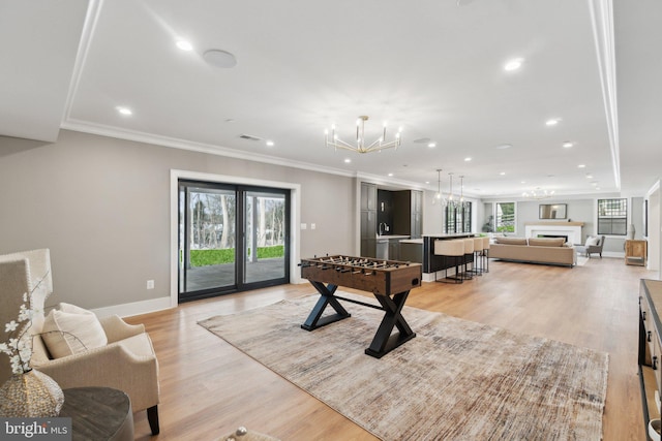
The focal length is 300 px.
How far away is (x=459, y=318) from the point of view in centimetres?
412

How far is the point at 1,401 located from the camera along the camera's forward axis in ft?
3.51

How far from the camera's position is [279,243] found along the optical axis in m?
6.23

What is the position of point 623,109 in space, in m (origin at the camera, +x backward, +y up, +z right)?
(-2.67, 0.99, 2.61)

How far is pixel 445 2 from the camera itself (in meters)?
1.69

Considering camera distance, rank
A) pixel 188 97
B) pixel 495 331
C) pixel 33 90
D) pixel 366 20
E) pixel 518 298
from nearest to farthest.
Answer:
pixel 366 20 → pixel 33 90 → pixel 188 97 → pixel 495 331 → pixel 518 298

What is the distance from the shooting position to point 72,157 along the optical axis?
377 centimetres

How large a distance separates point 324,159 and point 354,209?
1908 mm

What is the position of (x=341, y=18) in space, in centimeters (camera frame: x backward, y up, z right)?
(-183, 124, 7)

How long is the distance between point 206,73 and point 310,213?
416 cm

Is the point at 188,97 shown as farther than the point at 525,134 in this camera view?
No

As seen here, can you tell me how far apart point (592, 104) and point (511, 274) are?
18.2 ft

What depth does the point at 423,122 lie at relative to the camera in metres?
3.73

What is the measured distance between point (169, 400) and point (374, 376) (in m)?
1.65

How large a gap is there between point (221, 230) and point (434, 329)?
384 cm

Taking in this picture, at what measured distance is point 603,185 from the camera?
9766mm

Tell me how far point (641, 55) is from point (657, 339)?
1654mm

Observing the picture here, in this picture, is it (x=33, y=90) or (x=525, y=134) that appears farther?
(x=525, y=134)

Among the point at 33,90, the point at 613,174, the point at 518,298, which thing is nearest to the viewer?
the point at 33,90

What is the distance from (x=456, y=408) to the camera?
2162mm

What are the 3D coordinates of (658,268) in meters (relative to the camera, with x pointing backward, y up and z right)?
(-7.80, -1.24, 8.55)

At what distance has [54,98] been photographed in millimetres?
2383

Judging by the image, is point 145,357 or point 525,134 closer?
point 145,357
